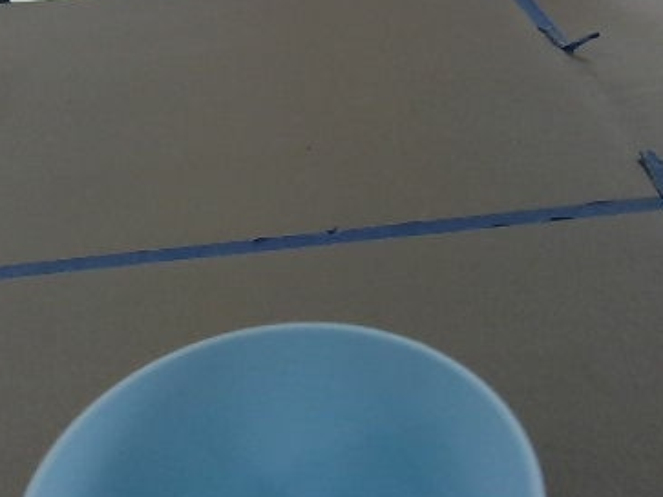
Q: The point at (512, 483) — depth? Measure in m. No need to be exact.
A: Depth: 0.13 m.
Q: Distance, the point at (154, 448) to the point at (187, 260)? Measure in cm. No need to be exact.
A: That's roughly 19 cm.
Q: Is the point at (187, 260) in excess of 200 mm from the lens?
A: Yes.
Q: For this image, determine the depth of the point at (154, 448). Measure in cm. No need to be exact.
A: It's about 14 cm away.
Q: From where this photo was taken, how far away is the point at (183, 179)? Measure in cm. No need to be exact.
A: About 39 cm.
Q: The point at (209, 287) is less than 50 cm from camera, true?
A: Yes.
